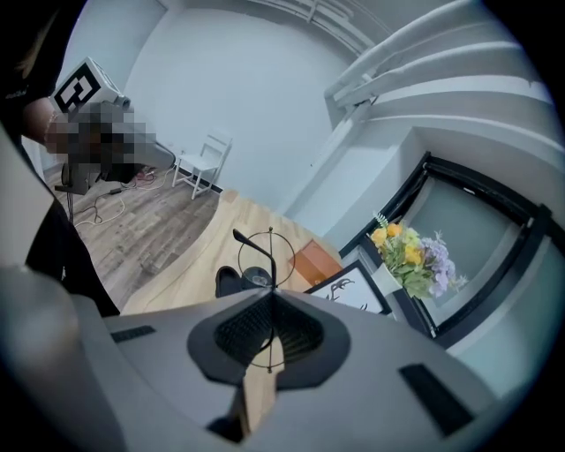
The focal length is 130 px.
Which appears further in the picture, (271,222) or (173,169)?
(173,169)

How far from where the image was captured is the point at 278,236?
1.899 ft

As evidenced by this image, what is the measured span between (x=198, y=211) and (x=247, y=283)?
1.47 meters

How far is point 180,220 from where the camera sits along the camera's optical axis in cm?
120.0

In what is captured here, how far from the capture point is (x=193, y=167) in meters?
1.72

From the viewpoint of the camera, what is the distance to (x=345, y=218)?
3.173 feet

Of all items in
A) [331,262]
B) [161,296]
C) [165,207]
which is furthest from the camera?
[165,207]

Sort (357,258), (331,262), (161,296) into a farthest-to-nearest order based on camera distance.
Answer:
(357,258) → (331,262) → (161,296)

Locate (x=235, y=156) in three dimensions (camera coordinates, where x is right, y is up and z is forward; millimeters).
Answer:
(-574, 943, 1671)

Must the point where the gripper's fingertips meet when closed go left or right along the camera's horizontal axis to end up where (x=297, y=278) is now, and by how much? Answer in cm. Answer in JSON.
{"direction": "right", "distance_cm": 7.5}

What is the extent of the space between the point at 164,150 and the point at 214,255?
26.6cm

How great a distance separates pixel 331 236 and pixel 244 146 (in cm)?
154.1

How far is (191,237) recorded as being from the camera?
1.14m

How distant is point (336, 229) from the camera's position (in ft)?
3.34

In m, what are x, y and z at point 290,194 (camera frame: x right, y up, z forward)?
(0.166, 0.371, 1.582)

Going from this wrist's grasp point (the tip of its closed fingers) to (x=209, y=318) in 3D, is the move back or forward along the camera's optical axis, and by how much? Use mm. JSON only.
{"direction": "back", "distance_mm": 47}

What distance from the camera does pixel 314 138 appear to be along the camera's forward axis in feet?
5.05

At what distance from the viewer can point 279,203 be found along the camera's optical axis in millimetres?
2042

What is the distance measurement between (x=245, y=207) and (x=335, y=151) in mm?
1340

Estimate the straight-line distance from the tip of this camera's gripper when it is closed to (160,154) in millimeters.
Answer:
208

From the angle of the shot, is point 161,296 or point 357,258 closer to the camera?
point 161,296

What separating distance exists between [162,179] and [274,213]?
176.3cm

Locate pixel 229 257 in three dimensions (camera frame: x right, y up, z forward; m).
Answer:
(-0.132, -0.088, 0.351)

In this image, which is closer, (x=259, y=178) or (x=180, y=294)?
(x=180, y=294)

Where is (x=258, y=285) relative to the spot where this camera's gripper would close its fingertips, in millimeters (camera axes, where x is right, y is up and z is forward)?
(-39, -93, 198)

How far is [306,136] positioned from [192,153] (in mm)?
1613

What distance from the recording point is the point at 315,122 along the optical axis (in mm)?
1435
